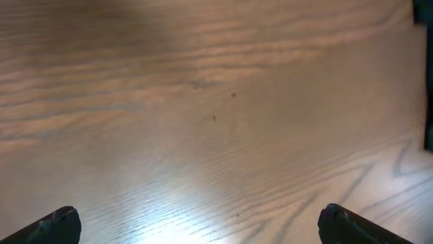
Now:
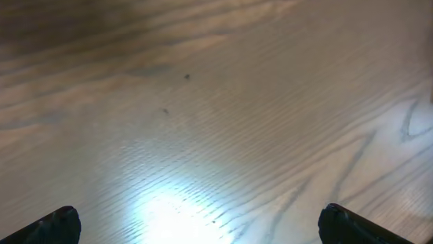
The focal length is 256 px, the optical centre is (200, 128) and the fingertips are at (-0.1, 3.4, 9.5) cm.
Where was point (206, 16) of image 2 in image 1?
[253, 53]
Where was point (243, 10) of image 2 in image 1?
[280, 53]
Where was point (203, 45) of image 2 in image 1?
[249, 72]
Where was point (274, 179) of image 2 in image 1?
[290, 188]
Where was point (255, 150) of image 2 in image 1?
[278, 161]
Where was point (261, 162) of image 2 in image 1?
[281, 171]
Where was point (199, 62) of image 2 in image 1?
[244, 85]
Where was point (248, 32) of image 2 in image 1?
[282, 69]
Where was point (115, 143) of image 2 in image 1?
[173, 136]
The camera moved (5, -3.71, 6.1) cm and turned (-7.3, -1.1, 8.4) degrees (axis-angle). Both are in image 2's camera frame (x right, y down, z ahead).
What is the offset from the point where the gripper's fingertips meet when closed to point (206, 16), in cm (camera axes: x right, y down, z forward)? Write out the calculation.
Same point in image 1: (253, 53)
Lens distortion: small
Corrected for the turn = (253, 53) rotated by (7.3, 1.1, -8.4) degrees = (246, 8)
Parallax in x = 246 - 206 = 40 px
Pixels from centre = 246 - 200 = 46 px
Depth = (focal length * move right - pixels from centre * move ahead) / parallax = (256 * 5 - 46 * 6.1) / 40 = (1280 - 280.6) / 40 = 999.4 / 40 = 25.0 cm
Right of the camera = (x - centre x) * depth / focal length = (206 - 200) * 25.0 / 256 = 0.6 cm
Down from the camera = (y - centre y) * depth / focal length = (16 - 128) * 25.0 / 256 = -10.9 cm
Offset = (right, down, depth) - fingertips = (0.6, -10.9, 25.0) - (-0.1, 3.4, 9.5) = (0.7, -14.3, 15.5) cm
Between the fingers? no
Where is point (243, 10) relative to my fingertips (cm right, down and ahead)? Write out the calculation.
Same point in image 1: (280, 53)
Lens distortion: small
Corrected for the turn = (280, 53) rotated by (7.3, 1.1, -8.4) degrees = (275, 3)
Parallax in x = 275 - 243 = 32 px
Pixels from centre = 275 - 200 = 75 px
Depth = (focal length * move right - pixels from centre * move ahead) / parallax = (256 * 5 - 75 * 6.1) / 32 = (1280 - 457.5) / 32 = 822.5 / 32 = 25.7 cm
Right of the camera = (x - centre x) * depth / focal length = (243 - 200) * 25.7 / 256 = 4.3 cm
Down from the camera = (y - centre y) * depth / focal length = (10 - 128) * 25.7 / 256 = -11.8 cm
Offset = (right, down, depth) - fingertips = (4.3, -11.8, 25.7) - (-0.1, 3.4, 9.5) = (4.4, -15.2, 16.2) cm
Between the fingers? no
